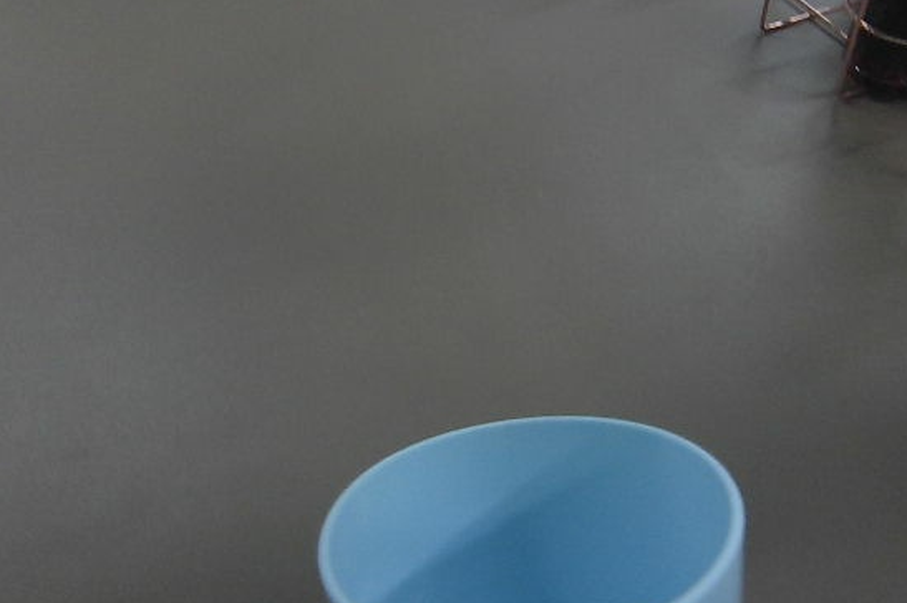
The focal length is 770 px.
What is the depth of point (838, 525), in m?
0.34
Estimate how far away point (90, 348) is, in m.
0.45
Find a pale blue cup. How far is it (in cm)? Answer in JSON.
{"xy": [539, 545], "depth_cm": 20.7}
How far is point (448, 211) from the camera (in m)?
0.50
